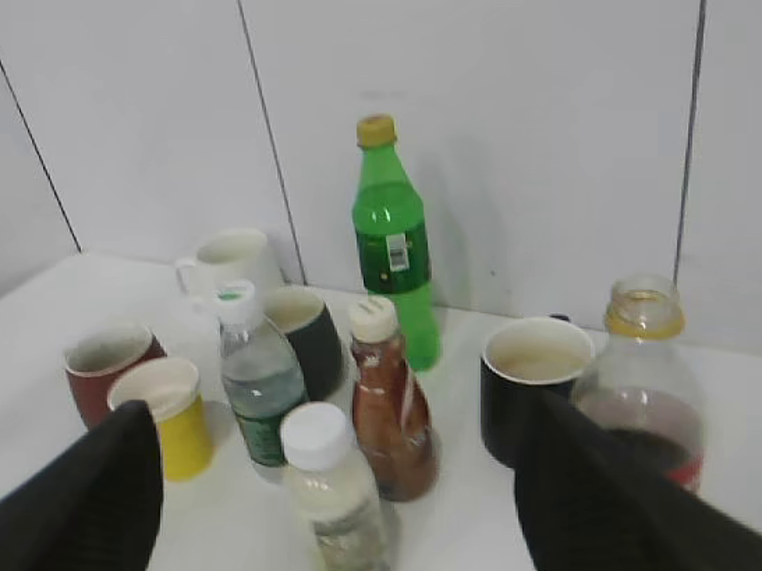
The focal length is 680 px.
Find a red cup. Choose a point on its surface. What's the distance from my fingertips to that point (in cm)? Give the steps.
Where the fingertips would meet: at (341, 452), depth ≈ 12.1 cm
Red cup: at (120, 347), depth ≈ 59.4 cm
Forward = object depth − fingertip depth = 59.4 − 12.1 = 47.3 cm
Right of the fingertips ≈ -19.6 cm
Down from the fingertips ≈ 0.8 cm
Straight-line distance = √(forward² + right² + down²) = √(47.3² + (-19.6)² + 0.8²) = 51.2 cm
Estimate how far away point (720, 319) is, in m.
0.56
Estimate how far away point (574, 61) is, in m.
0.52
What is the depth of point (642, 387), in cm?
31.7
